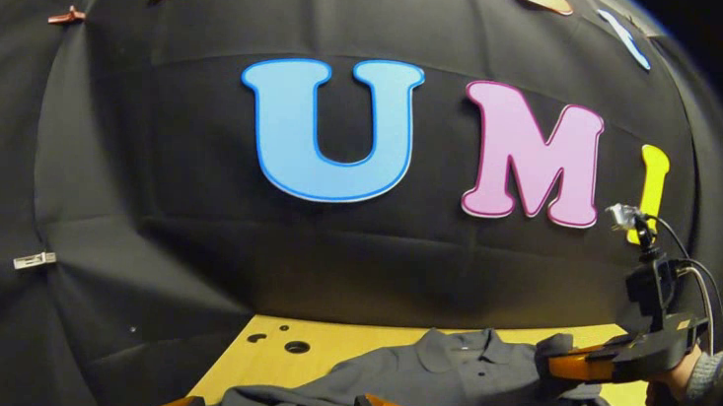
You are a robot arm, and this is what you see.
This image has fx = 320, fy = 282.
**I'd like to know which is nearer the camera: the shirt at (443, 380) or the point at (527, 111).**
the shirt at (443, 380)

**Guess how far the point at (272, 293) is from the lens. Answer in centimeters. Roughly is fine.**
~67 centimetres

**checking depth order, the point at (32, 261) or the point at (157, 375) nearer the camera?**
the point at (32, 261)

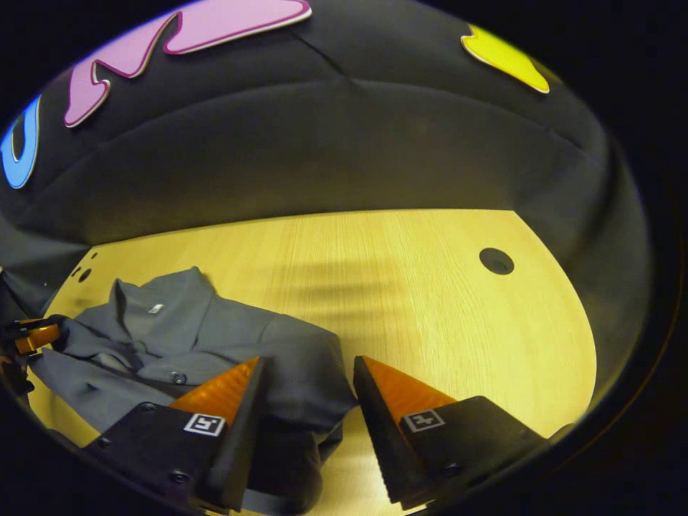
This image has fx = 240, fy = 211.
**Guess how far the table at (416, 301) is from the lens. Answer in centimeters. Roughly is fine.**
~22 centimetres

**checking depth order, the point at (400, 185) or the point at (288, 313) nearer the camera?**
the point at (288, 313)

